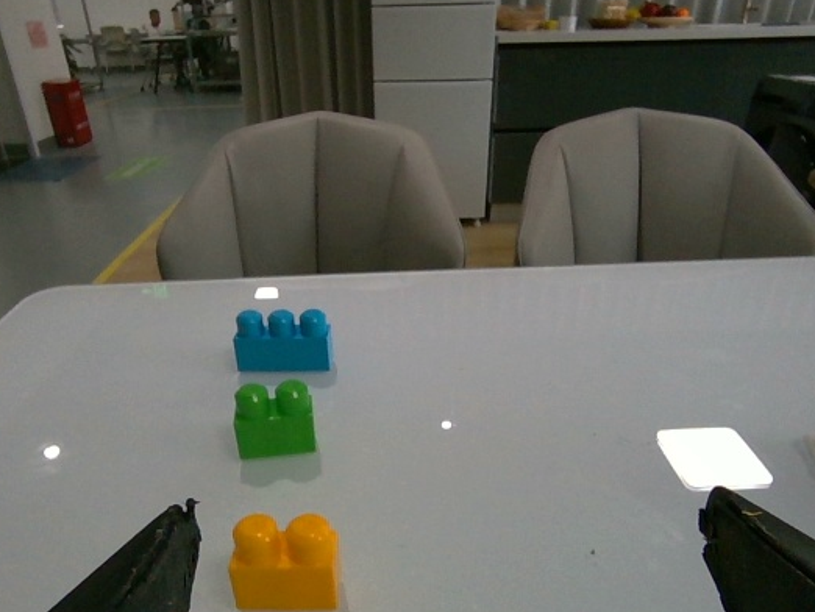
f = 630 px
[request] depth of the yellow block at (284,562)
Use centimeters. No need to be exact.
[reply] 37 centimeters
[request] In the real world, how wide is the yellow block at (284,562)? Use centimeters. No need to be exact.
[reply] 6 centimeters
